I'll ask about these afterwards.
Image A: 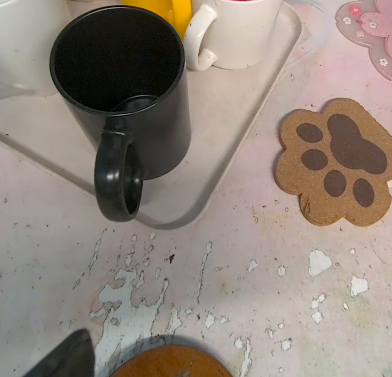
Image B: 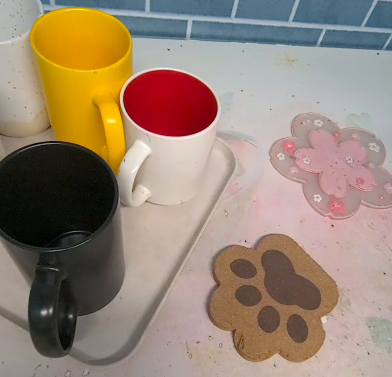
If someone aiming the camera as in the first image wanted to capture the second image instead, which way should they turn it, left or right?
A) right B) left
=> A)
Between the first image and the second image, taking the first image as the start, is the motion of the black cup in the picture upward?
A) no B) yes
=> A)
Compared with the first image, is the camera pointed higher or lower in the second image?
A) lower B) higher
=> B)
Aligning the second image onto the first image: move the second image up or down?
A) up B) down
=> A)
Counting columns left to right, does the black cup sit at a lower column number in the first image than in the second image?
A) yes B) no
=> B)
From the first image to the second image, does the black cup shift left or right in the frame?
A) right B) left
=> B)
